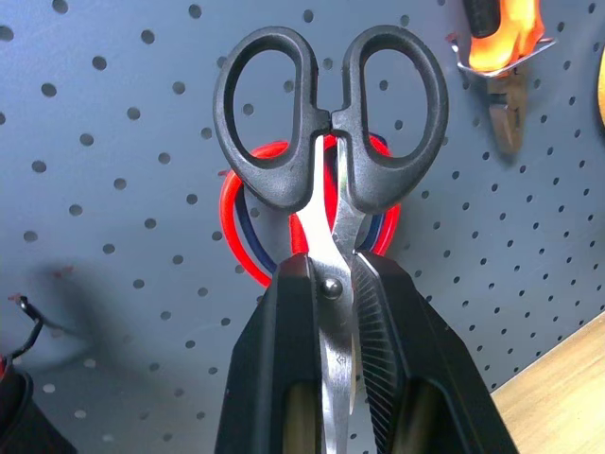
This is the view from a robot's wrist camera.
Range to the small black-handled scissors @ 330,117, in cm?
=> That's 9.9 cm.
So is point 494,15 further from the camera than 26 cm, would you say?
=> no
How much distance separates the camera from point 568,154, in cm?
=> Looks like 24.7 cm.
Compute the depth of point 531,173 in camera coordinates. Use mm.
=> It's roughly 242 mm from the lens.
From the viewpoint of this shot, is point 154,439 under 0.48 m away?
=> yes
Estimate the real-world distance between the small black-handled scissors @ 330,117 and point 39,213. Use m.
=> Approximately 0.150 m.
